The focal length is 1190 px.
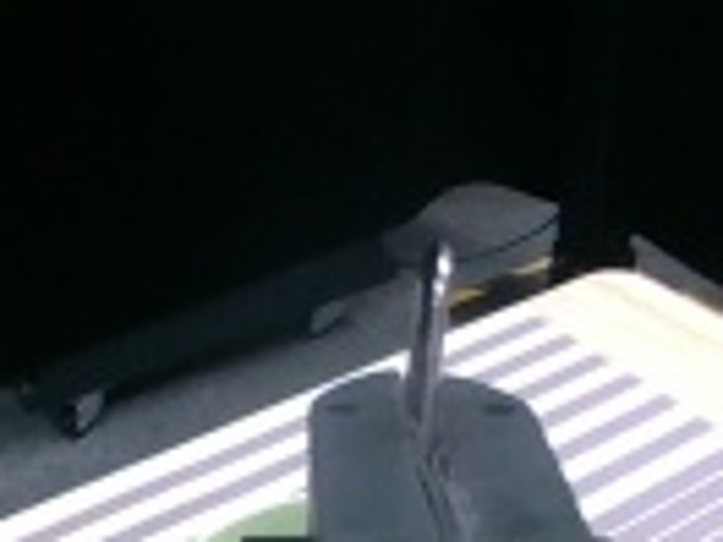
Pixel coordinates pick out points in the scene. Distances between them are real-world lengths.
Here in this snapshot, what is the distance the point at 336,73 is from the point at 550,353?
107.5 cm

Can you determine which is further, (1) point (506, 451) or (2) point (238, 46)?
(2) point (238, 46)

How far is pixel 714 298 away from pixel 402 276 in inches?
18.50

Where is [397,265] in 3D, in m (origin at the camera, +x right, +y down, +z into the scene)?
(0.054, -0.004, 1.873)

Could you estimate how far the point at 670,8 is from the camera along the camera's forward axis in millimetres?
1551

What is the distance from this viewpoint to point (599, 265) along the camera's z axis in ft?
5.849

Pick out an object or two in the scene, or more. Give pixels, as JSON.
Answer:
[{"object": "half-hidden spoon", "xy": [424, 303]}]

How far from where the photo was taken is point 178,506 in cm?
51.1

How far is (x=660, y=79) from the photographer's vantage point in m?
1.608

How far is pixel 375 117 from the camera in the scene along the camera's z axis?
1.713m

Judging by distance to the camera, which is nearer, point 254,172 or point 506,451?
point 506,451

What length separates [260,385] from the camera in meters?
1.711

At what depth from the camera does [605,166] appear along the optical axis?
169.8 centimetres

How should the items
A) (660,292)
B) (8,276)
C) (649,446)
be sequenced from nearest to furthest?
(649,446) → (660,292) → (8,276)

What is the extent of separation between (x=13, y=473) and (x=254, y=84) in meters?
0.596

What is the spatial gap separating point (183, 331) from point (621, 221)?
25.56 inches

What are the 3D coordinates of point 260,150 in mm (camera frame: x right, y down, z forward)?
(-136, -157, 1606)

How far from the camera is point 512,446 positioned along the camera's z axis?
0.327 ft
